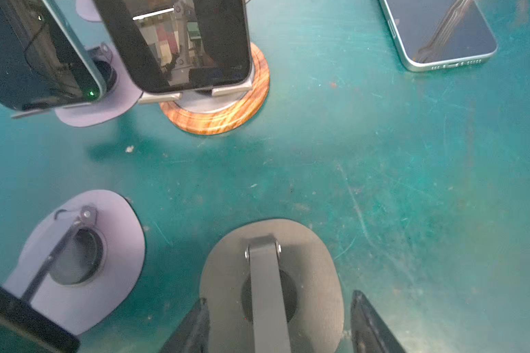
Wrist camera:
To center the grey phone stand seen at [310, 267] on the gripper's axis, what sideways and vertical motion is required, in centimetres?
2.3 cm to the right; 2.1 cm down
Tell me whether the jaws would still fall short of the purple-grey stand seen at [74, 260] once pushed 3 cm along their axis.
Yes
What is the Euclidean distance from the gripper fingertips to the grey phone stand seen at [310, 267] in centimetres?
5.1 cm
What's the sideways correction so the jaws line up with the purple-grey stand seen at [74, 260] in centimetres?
12.7 cm to the left
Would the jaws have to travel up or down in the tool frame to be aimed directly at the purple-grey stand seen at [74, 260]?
Down
